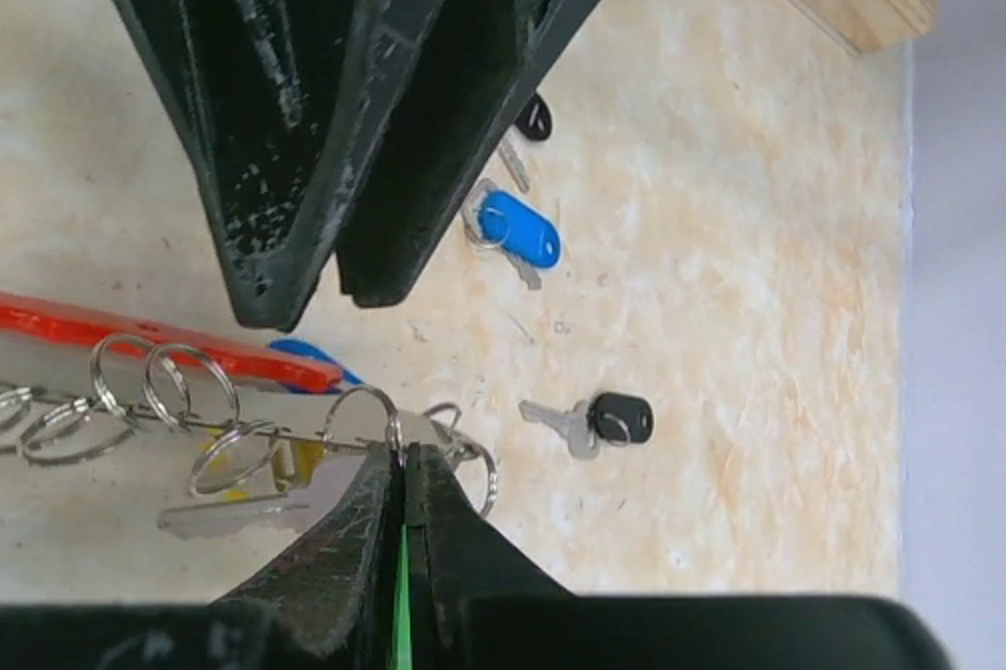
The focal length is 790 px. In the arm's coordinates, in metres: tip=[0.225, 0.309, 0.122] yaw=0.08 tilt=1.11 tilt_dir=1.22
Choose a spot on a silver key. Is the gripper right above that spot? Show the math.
Silver key: at (575, 429)
Spot straight below the gripper: (169, 442)
Offset right in the picture ≈ 0.184 m
Offset up in the picture ≈ 0.004 m
Picture right, in the arm's axes = (cos(yaw), sin(yaw)) = (cos(0.08), sin(0.08)) = (0.997, 0.080)
Picture up, in the arm's axes = (-sin(yaw), cos(yaw)) = (-0.080, 0.997)
Move = offset right × picture right + offset up × picture up = 0.184 × (0.997, 0.080) + 0.004 × (-0.080, 0.997) = (0.183, 0.019) m
New position = tip + move = (0.225, 0.309) + (0.183, 0.019) = (0.408, 0.328) m
Distance to move = √(0.183² + 0.019²) = 0.184 m
Lined up (within 0.02 m)? 0.184 ≥ 0.02, so no
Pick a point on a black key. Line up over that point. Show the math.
Black key: at (619, 417)
Spot straight below the gripper: (169, 442)
Offset right in the picture ≈ 0.205 m
Offset up in the picture ≈ 0.010 m
Picture right, in the arm's axes = (cos(yaw), sin(yaw)) = (cos(0.08), sin(0.08)) = (0.997, 0.080)
Picture up, in the arm's axes = (-sin(yaw), cos(yaw)) = (-0.080, 0.997)
Move = offset right × picture right + offset up × picture up = 0.205 × (0.997, 0.080) + 0.010 × (-0.080, 0.997) = (0.204, 0.026) m
New position = tip + move = (0.225, 0.309) + (0.204, 0.026) = (0.429, 0.335) m
Distance to move = √(0.204² + 0.026²) = 0.206 m
Lined up before moving (within 0.02 m)? 0.206 ≥ 0.02, so no
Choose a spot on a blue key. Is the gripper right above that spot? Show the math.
Blue key: at (513, 227)
Spot straight below the gripper: (169, 442)
Offset right in the picture ≈ 0.137 m
Offset up in the picture ≈ 0.086 m
Picture right, in the arm's axes = (cos(yaw), sin(yaw)) = (cos(0.08), sin(0.08)) = (0.997, 0.080)
Picture up, in the arm's axes = (-sin(yaw), cos(yaw)) = (-0.080, 0.997)
Move = offset right × picture right + offset up × picture up = 0.137 × (0.997, 0.080) + 0.086 × (-0.080, 0.997) = (0.130, 0.097) m
New position = tip + move = (0.225, 0.309) + (0.130, 0.097) = (0.355, 0.406) m
Distance to move = √(0.130² + 0.097²) = 0.162 m
Lined up (within 0.02 m)? 0.162 ≥ 0.02, so no
